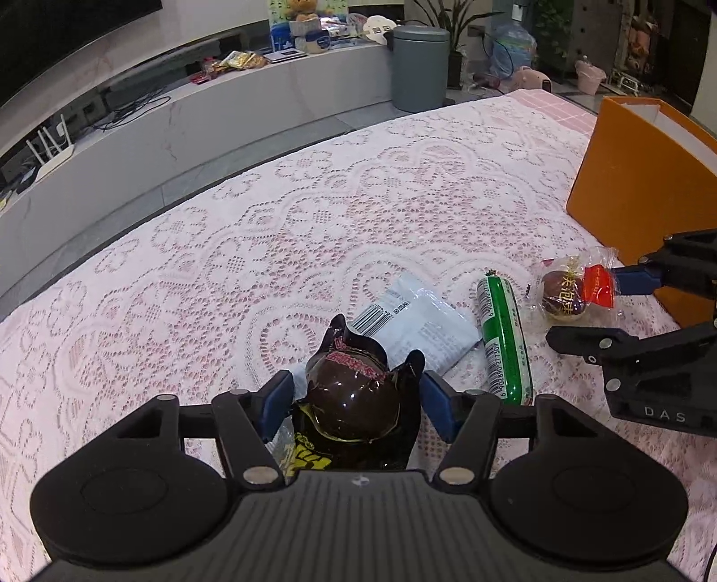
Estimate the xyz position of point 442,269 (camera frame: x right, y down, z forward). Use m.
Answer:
(0.057, -0.020, 0.230)

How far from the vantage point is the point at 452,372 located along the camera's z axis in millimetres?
184

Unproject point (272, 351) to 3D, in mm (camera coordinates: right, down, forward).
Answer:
(-54, 32, 199)

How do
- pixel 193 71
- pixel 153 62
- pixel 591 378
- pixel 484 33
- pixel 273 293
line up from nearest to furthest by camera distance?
1. pixel 591 378
2. pixel 273 293
3. pixel 153 62
4. pixel 193 71
5. pixel 484 33

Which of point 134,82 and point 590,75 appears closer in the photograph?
point 134,82

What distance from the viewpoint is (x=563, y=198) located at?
275 mm

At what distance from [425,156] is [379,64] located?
46.83 inches

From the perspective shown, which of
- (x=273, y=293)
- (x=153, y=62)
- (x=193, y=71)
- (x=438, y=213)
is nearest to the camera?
(x=273, y=293)

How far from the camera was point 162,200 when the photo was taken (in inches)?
40.01

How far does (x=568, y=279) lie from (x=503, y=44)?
6.891ft

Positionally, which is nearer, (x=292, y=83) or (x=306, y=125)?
(x=292, y=83)

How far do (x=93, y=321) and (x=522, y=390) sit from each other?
12.53 inches

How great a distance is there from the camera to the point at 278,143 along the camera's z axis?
1156 millimetres

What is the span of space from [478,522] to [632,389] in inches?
4.48

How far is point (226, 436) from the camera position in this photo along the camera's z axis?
0.074 m

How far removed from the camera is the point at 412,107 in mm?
1245

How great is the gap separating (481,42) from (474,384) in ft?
7.319

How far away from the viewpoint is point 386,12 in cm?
118.9

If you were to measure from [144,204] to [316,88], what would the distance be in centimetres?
79.3

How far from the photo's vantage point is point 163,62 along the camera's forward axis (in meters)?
0.937

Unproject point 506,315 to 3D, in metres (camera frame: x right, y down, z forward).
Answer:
(0.085, 0.010, 0.181)

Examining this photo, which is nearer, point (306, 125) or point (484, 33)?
point (306, 125)

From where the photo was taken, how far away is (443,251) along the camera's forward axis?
0.789ft
